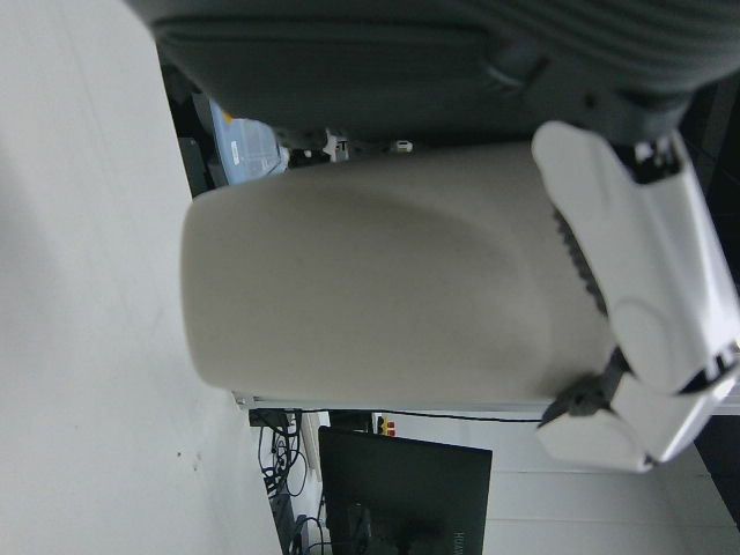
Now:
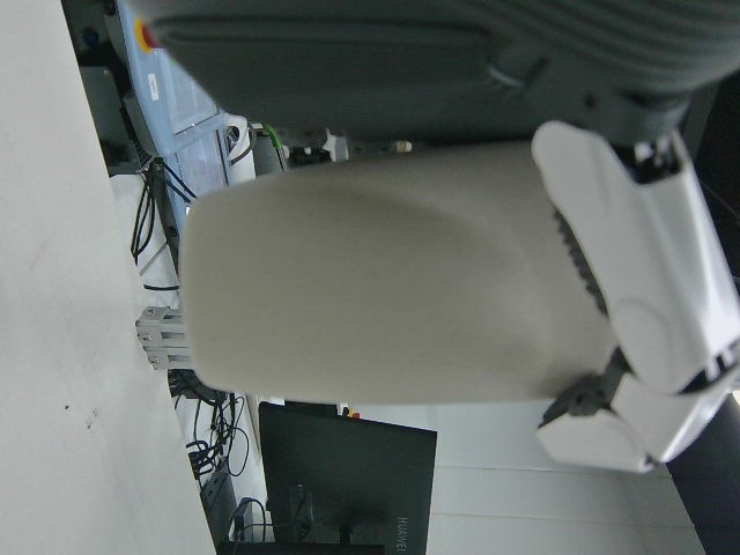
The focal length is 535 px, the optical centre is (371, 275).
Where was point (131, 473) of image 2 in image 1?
[225, 506]
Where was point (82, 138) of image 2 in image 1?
[183, 210]
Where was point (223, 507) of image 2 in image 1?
[287, 527]
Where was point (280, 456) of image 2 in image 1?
[338, 476]
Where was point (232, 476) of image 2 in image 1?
[292, 497]
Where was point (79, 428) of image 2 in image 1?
[188, 471]
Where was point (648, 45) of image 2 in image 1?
on the gripper
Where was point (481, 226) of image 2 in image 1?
moved
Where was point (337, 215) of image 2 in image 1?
moved
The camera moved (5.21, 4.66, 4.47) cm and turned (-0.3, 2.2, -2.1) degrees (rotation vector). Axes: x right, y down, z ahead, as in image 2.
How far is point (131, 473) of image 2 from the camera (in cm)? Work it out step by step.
In image 1: (225, 506)
Lens distortion: small
With the camera's turn undone = (225, 506) rotated by (0.3, -2.2, 2.1) degrees = (195, 499)
Parallax in x = 195 - 131 = 64 px
Pixels from centre = 195 - 371 = -176 px
Depth = (focal length * move right - pixels from centre * move ahead) / parallax = (535 * 5.21 - (-176) * 4.47) / 64 = (2787.35 - (-786.72)) / 64 = 3574.07 / 64 = 55.8 cm
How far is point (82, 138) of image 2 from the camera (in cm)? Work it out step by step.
In image 1: (183, 210)
Lens distortion: small
With the camera's turn undone = (183, 210) rotated by (0.3, -2.2, 2.1) degrees = (162, 199)
Parallax in x = 162 - 82 = 80 px
Pixels from centre = 162 - 371 = -209 px
Depth = (focal length * move right - pixels from centre * move ahead) / parallax = (535 * 5.21 - (-209) * 4.47) / 80 = (2787.35 - (-934.23)) / 80 = 3721.58 / 80 = 46.5 cm
